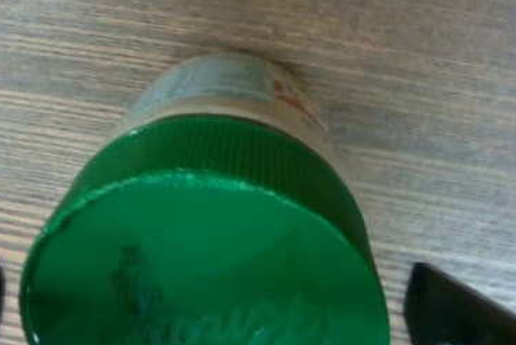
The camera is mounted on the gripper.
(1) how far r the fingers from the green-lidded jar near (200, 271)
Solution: 25mm
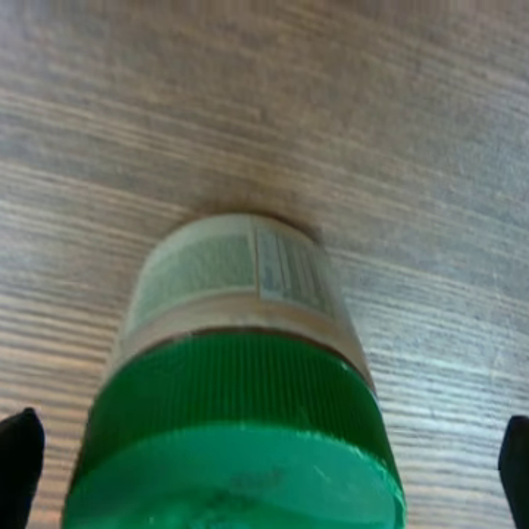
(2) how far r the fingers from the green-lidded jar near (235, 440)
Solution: 21mm
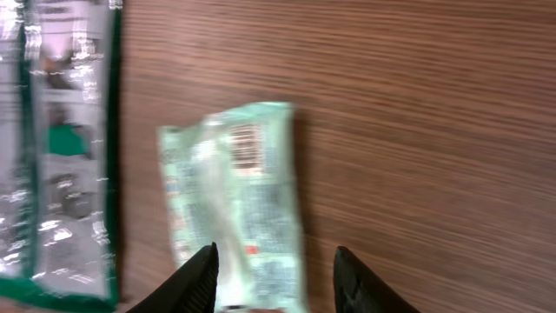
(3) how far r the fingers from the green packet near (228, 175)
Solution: 70mm
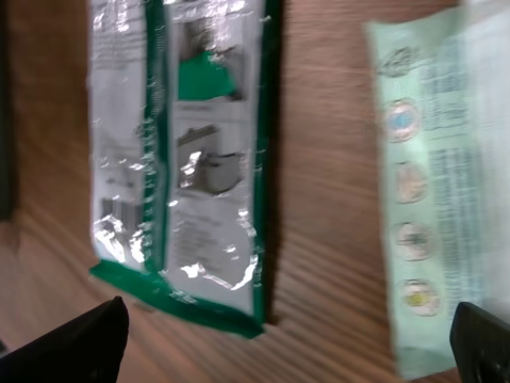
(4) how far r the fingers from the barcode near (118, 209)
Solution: 162mm
